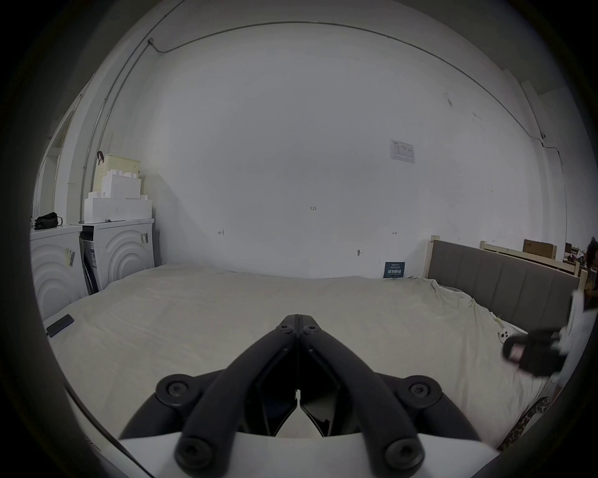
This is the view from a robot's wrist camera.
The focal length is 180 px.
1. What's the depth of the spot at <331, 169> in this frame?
It's 1.127 metres away.
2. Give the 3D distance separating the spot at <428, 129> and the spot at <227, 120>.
Close to 1.660 metres.
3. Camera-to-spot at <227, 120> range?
Roughly 1.089 metres from the viewpoint.
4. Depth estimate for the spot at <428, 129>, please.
Close to 1.052 metres.
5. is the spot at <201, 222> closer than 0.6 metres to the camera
No
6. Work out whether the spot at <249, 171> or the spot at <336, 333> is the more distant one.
That's the spot at <249, 171>.
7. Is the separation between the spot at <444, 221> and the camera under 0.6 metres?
No
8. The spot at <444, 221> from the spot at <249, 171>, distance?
Around 1.585 metres.
